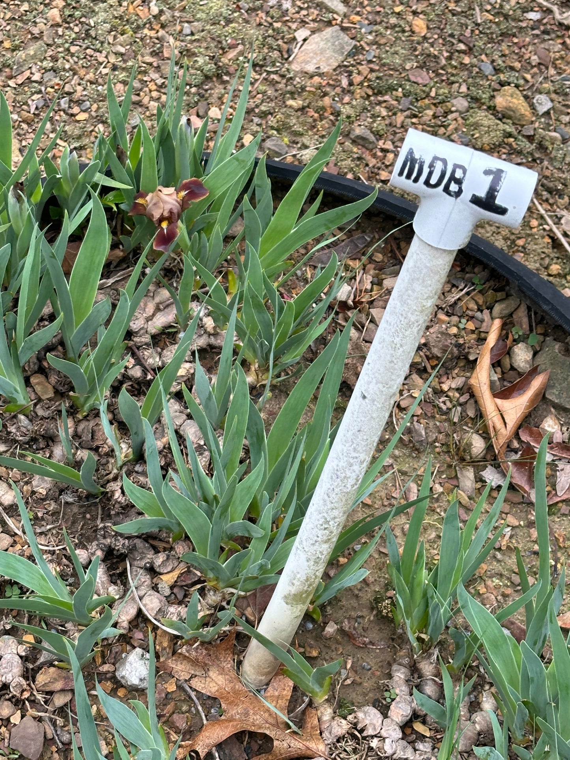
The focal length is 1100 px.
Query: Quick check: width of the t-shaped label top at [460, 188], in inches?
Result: 2.3 in
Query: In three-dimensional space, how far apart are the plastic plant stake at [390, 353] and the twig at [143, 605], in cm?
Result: 24.8 cm
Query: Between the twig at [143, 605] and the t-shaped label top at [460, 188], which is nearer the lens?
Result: the t-shaped label top
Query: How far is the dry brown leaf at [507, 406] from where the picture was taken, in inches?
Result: 30.9 in
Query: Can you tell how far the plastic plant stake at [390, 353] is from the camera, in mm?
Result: 507 mm
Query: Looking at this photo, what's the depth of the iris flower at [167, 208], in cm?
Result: 73.4 cm
